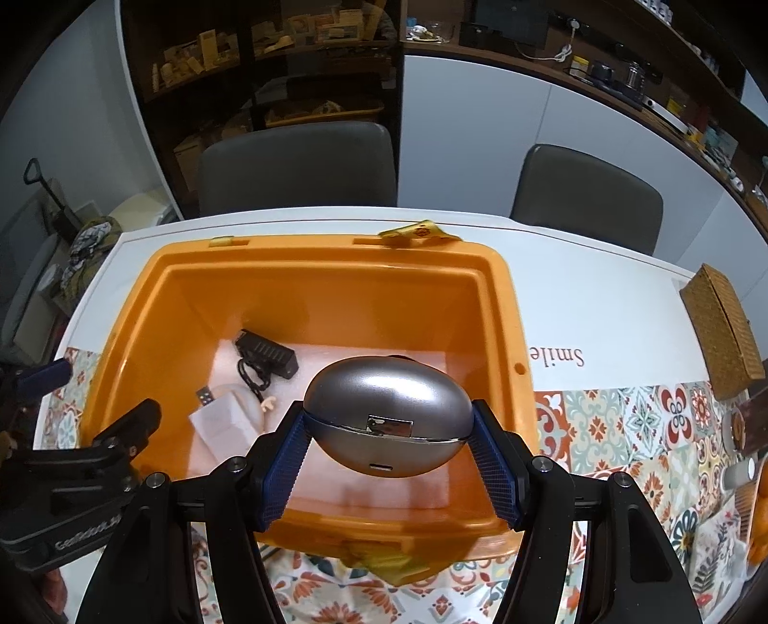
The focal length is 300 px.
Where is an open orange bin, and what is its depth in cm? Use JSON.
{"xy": [499, 306], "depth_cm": 17.1}
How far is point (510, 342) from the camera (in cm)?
15.8
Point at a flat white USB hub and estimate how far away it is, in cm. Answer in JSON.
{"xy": [221, 422], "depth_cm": 20.8}
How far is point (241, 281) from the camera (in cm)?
21.9
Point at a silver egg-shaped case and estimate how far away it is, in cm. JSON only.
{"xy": [389, 412], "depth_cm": 9.6}
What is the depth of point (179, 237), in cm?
42.5
